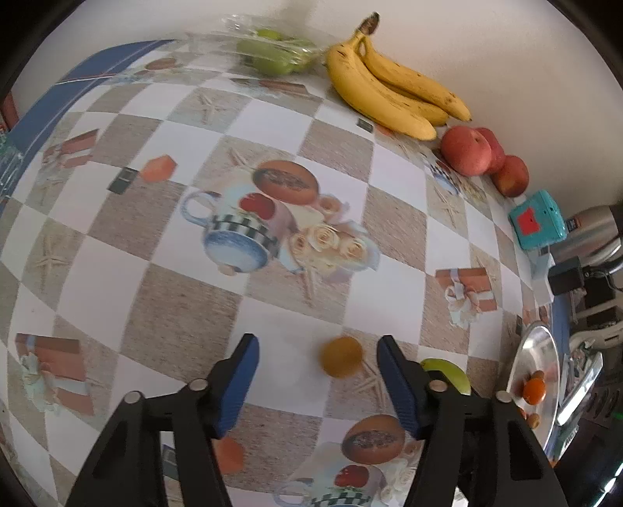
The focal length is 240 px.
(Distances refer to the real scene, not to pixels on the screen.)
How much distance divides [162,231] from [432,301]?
21.1 centimetres

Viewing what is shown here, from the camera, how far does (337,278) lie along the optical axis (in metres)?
0.16

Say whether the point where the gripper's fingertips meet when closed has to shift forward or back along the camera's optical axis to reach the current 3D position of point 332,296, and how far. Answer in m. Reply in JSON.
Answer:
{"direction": "forward", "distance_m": 0.027}

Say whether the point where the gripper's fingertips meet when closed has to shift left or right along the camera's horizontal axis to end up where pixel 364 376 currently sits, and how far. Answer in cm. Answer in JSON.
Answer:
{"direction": "right", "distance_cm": 3.3}

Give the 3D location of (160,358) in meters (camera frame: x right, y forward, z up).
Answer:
(-0.090, 0.112, -0.049)

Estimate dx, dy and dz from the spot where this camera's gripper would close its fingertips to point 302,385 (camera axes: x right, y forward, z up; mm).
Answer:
(-8, 4, -32)

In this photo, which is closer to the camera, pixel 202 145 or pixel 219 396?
pixel 219 396

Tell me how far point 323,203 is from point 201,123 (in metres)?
0.13

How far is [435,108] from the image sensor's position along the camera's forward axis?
239 mm

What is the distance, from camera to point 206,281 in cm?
13.5

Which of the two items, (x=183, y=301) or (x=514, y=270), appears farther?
(x=514, y=270)

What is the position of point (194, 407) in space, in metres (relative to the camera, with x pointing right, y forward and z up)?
(-0.037, 0.058, -0.040)

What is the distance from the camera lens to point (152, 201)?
0.14 meters

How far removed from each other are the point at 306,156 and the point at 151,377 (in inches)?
7.83

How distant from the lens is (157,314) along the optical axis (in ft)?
0.39

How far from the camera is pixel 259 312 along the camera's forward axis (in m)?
0.14

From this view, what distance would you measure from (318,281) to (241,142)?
0.429ft

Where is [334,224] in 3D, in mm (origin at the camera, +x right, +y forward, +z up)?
(14, 174, 37)

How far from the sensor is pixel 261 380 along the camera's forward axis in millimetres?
128

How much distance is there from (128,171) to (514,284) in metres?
0.44

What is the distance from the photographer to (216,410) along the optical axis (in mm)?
61

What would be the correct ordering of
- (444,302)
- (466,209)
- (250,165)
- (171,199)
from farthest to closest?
(466,209), (444,302), (250,165), (171,199)

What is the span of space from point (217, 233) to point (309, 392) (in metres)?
0.12

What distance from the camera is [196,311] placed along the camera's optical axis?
0.13m

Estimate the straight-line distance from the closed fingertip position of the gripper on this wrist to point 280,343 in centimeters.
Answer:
2.3

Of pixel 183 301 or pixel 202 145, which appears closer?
pixel 183 301

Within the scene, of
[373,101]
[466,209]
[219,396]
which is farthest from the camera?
[466,209]
